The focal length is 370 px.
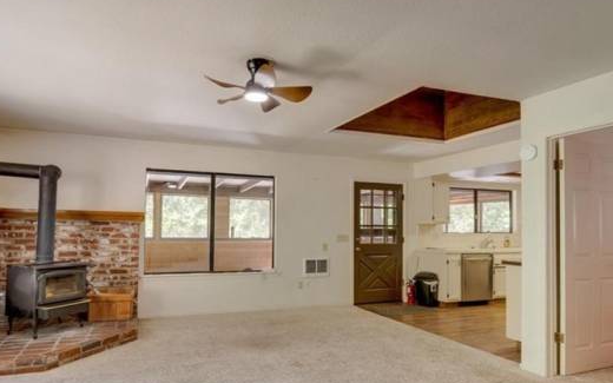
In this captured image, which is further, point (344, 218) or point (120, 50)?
point (344, 218)

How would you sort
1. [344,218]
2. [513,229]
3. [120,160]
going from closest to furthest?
[120,160] < [344,218] < [513,229]

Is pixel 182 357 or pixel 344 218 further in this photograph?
pixel 344 218

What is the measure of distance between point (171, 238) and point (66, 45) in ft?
16.7

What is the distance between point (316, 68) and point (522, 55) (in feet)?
4.58

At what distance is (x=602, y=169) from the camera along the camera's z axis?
3761 millimetres

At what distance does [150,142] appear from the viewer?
5094 mm

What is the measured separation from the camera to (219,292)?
5.26 m

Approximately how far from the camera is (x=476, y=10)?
2.18 meters

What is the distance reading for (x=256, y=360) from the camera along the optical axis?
11.1 feet

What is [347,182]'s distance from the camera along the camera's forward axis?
252 inches

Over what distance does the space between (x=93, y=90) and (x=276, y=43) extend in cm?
185

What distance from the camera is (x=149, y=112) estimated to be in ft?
12.6

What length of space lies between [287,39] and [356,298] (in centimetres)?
478

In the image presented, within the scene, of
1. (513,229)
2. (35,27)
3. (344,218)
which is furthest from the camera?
(513,229)

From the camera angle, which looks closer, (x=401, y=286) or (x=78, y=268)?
(x=78, y=268)

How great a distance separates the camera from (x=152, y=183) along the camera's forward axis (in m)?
7.05

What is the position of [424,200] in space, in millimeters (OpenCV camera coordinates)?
(2054, 200, 6836)

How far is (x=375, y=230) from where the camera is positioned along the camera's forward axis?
21.7ft

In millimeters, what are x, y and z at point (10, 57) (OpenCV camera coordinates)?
(-2142, -961, 2578)

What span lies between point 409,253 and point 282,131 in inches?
138

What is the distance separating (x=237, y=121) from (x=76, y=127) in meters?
2.05

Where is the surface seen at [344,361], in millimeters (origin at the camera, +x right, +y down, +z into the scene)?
(344, 1601, 3417)
